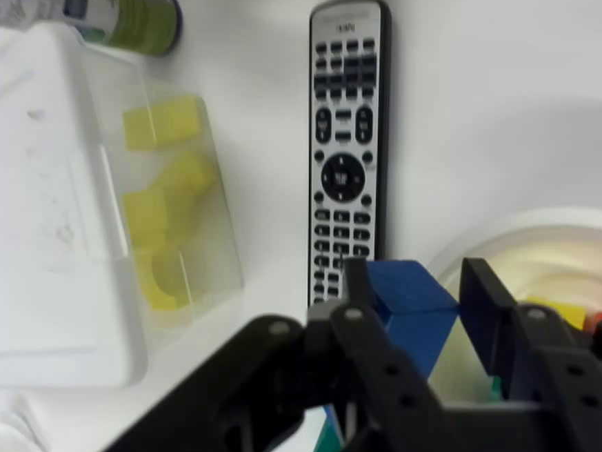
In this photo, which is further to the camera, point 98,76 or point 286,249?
point 286,249

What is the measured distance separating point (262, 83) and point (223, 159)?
0.06m

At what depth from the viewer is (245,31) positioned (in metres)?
0.35

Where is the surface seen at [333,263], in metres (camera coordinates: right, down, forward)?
(0.020, 0.023, 0.308)

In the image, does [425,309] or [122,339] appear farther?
[122,339]

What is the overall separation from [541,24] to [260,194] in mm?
201

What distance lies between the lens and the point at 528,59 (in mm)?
259

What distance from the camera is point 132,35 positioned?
1.157 ft

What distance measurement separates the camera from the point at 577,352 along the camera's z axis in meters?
0.10

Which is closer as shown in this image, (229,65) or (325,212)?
(325,212)

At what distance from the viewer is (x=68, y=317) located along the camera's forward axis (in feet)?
0.96

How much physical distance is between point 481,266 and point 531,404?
0.07 meters

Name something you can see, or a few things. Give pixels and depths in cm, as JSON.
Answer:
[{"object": "blue block", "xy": [418, 331], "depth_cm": 15.9}, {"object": "remote", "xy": [345, 150], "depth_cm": 29.6}]

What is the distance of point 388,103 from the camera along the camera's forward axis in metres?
0.29

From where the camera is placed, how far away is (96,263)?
27.2 cm

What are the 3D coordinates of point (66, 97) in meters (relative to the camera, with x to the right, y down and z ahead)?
(-0.121, -0.067, 0.270)

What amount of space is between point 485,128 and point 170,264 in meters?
0.20

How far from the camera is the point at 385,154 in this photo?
0.29 m
